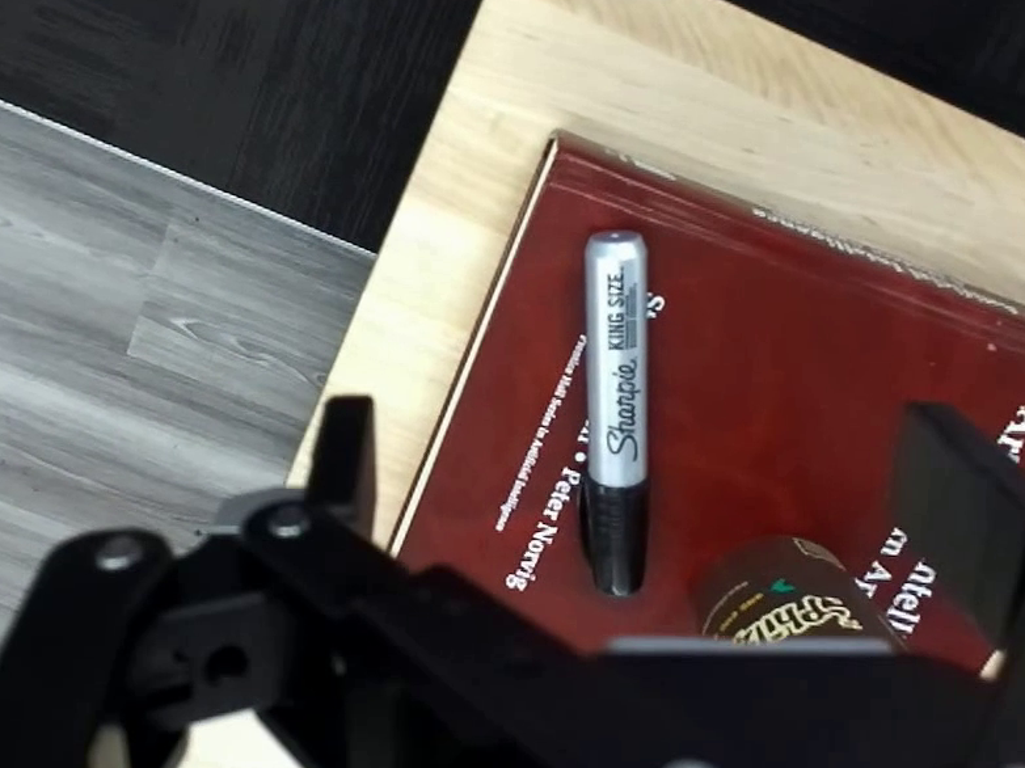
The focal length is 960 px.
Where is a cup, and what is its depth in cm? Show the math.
Pixel: (772, 603)
Edges: (701, 589), (863, 591)
Apparent size = √((863 − 701)² + (591 − 589)²) = 162 px
Real size ≈ 5.7 cm
Distance = focal length × real size ÷ apparent size = 960 × 5.7 ÷ 162 = 33.8 cm
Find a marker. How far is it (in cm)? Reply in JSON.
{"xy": [616, 364], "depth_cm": 33.1}
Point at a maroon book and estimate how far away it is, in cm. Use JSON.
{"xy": [779, 358], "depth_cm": 34.9}
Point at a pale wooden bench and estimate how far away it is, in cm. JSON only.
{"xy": [700, 55], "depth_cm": 35.1}
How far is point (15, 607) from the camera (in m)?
1.517
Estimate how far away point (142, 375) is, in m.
1.374
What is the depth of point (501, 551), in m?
0.384
